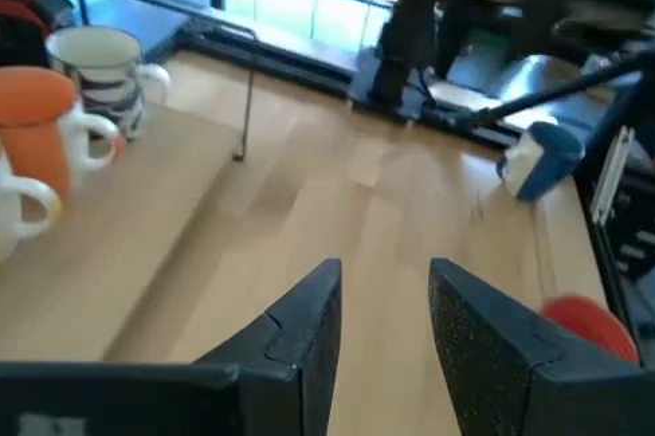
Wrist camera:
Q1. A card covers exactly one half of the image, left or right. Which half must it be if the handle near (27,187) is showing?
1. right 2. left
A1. 1

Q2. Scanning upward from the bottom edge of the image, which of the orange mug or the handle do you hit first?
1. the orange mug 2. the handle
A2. 2

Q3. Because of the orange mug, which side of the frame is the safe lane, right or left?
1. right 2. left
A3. 1

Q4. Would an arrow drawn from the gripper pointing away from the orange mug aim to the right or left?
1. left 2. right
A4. 2

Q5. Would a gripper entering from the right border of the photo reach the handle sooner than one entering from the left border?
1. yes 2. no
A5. 2

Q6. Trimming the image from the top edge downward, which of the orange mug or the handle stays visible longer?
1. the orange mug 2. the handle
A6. 2

